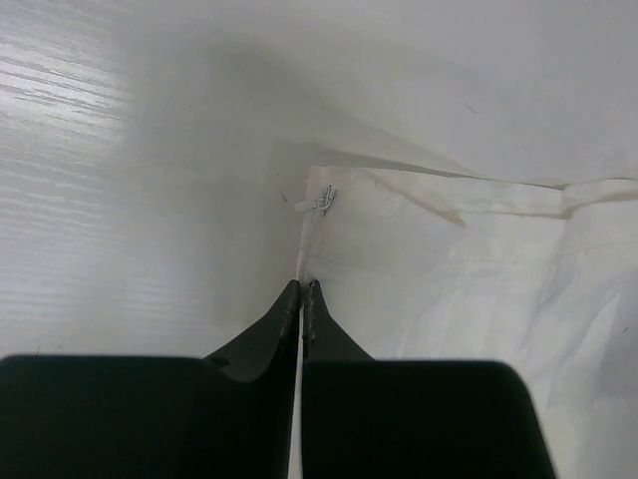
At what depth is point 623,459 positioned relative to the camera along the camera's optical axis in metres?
0.46

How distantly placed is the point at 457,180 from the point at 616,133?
5.53 inches

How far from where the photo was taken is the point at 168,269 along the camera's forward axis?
19.0 centimetres

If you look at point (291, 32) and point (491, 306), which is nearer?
point (291, 32)

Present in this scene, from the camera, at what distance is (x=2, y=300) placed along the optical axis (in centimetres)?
16.7

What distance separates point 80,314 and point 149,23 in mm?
131

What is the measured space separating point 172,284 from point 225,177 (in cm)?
5.9

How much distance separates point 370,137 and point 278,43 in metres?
0.06

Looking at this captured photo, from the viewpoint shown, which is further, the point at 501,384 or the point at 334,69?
the point at 334,69

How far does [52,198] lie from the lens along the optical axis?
161 mm

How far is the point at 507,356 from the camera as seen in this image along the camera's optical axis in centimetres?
30.5

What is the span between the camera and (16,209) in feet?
0.52

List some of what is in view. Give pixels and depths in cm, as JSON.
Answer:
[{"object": "small metal hook", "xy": [323, 199], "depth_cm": 20.6}]

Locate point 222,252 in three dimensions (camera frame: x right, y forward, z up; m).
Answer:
(-0.048, 0.197, -0.005)

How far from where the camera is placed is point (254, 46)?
16.9cm

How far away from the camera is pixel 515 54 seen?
0.22m

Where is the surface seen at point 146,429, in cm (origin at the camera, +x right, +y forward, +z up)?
(-1.4, 3.0, -1.5)
